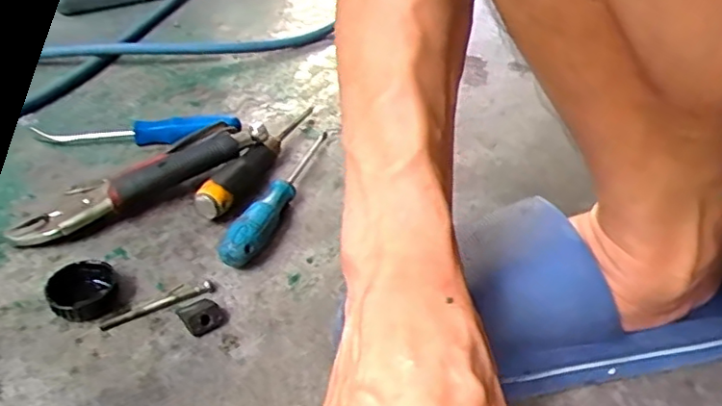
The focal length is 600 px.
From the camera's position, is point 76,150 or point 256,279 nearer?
point 256,279

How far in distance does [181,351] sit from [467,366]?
214 millimetres

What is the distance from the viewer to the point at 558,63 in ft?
0.78

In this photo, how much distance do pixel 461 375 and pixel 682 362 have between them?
0.22 m

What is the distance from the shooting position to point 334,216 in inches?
19.54

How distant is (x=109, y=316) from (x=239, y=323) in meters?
0.09

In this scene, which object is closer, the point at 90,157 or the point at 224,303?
the point at 224,303

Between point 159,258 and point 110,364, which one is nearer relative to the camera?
point 110,364

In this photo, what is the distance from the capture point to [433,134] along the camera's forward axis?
0.28 meters

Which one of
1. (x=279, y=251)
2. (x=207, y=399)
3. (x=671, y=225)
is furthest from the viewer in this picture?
(x=279, y=251)

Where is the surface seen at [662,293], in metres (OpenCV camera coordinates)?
(0.170, 0.051, 0.338)

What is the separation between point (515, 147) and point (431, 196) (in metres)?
0.35

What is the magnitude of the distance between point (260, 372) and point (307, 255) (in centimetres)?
11.2

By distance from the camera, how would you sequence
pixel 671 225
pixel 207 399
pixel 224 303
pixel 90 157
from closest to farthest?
pixel 671 225 → pixel 207 399 → pixel 224 303 → pixel 90 157

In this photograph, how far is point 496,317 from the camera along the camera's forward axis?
0.34 metres

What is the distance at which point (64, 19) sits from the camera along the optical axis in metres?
0.84

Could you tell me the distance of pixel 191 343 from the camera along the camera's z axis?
392 mm

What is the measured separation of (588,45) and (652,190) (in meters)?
0.11

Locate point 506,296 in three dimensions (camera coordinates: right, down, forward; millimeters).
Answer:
(82, 53, 339)

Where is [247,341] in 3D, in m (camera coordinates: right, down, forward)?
(-0.074, 0.091, 0.395)

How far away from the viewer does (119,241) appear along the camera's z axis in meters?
0.47

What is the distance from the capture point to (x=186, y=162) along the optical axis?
50.4 cm

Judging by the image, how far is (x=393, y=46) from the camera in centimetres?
28.9
